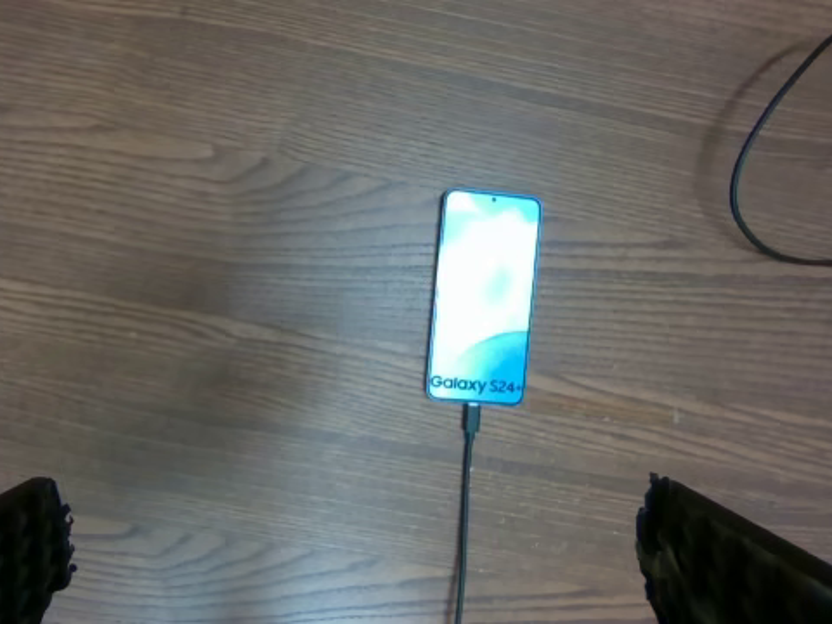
the phone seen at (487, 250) side relative to gripper (left/right)	Right.
fingertip approach distance the phone	0.328 m.
